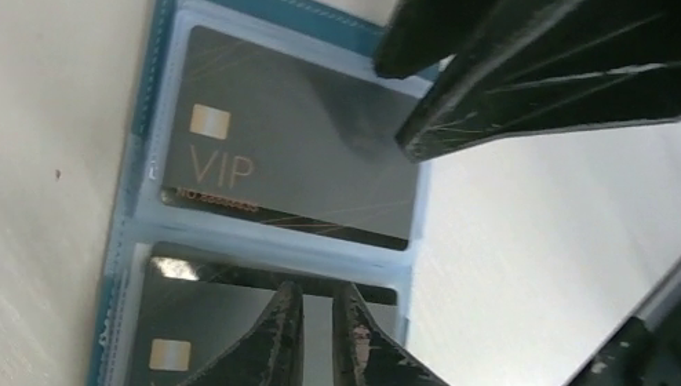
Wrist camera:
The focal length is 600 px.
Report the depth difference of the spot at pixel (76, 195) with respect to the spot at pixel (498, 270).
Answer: -70 mm.
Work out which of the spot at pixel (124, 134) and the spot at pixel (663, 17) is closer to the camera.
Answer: The spot at pixel (663, 17).
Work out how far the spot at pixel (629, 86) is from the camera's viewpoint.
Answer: 160 mm.
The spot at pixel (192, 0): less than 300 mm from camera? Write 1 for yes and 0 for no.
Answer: 1
